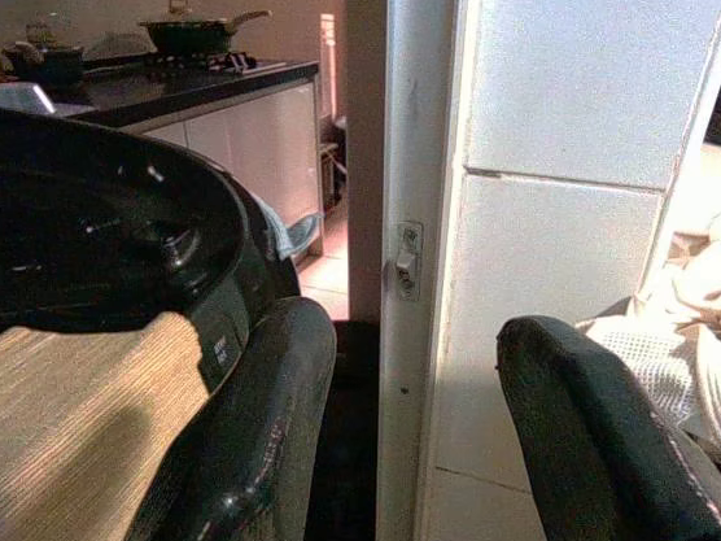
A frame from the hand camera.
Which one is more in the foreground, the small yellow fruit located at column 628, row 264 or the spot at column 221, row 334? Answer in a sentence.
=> I'd need a view that shows the small yellow fruit, and this one doesn't.
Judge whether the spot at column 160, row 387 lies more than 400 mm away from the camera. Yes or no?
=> no
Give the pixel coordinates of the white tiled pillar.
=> column 563, row 228
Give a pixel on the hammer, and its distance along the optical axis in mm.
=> I don't see the hammer anywhere in the frame.
